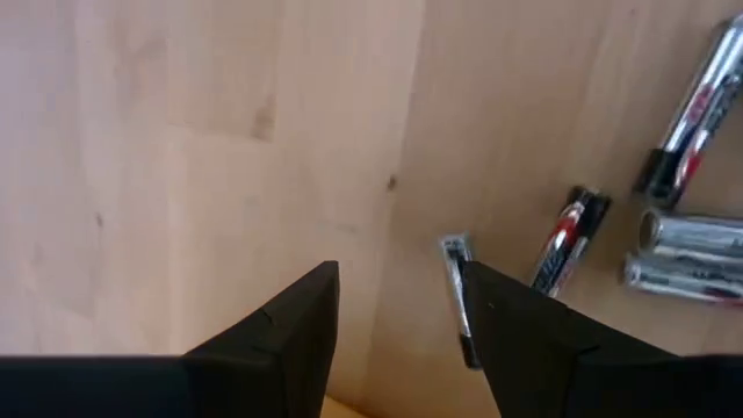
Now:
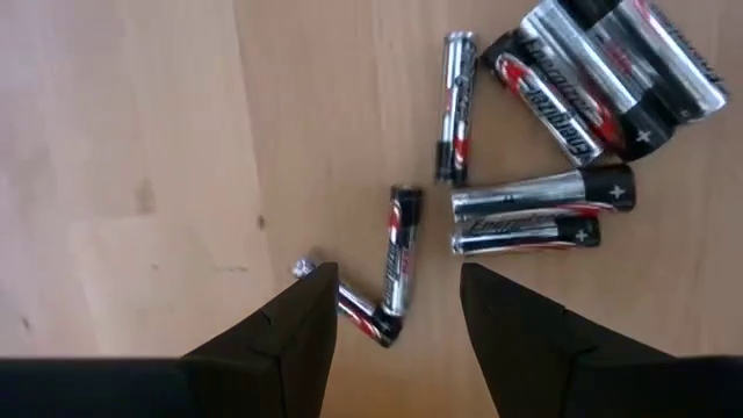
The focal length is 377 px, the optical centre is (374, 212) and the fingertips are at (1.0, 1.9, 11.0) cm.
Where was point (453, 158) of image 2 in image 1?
[675, 173]
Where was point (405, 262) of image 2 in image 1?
[563, 276]
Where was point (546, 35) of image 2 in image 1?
out of view
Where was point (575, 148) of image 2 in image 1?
out of view
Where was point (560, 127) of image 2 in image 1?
out of view
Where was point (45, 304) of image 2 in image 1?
[124, 207]
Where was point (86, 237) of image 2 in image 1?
[185, 146]
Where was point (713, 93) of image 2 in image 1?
out of view
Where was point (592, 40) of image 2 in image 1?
out of view
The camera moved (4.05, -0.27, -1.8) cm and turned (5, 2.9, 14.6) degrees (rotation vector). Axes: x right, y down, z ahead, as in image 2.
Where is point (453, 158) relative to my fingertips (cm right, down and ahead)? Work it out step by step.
Same point in image 1: (675, 173)
Lens distortion: small
With the camera's turn undone = (675, 173) rotated by (-5, -2.9, -14.6) degrees = (627, 138)
Disparity in x = 627 - 453 = 174 px
Pixels from centre = 627 - 374 = 253 px
Depth = (focal length * move right - pixels from centre * move ahead) / disparity = (377 * 4.05 - 253 * (-1.8)) / 174 = (1526.85 - (-455.4)) / 174 = 1982.25 / 174 = 11.4 cm
Right of the camera = (x - centre x) * depth / focal length = (453 - 374) * 11.4 / 377 = 2.4 cm
Down from the camera = (y - centre y) * depth / focal length = (158 - 212) * 11.4 / 377 = -1.6 cm
From the fingertips = (right, down, depth) - fingertips = (2.4, -1.6, 11.4) - (1.0, 1.9, 11.0) = (1.4, -3.5, 0.4) cm
Is that point where the fingertips would close? no
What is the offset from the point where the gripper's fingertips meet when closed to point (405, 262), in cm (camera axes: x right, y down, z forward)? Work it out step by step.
Same point in image 1: (563, 276)
Lens distortion: small
With the camera's turn undone = (563, 276) rotated by (-5, -2.9, -14.6) degrees = (556, 261)
Disparity in x = 556 - 405 = 151 px
Pixels from centre = 556 - 374 = 182 px
Depth = (focal length * move right - pixels from centre * move ahead) / disparity = (377 * 4.05 - 182 * (-1.8)) / 151 = (1526.85 - (-327.6)) / 151 = 1854.45 / 151 = 12.3 cm
Right of the camera = (x - centre x) * depth / focal length = (405 - 374) * 12.3 / 377 = 1.0 cm
Down from the camera = (y - centre y) * depth / focal length = (262 - 212) * 12.3 / 377 = 1.6 cm
From the fingertips = (right, down, depth) - fingertips = (1.0, 1.6, 12.3) - (1.0, 1.9, 11.0) = (0.0, -0.3, 1.3) cm
Is that point where the fingertips would close? maybe
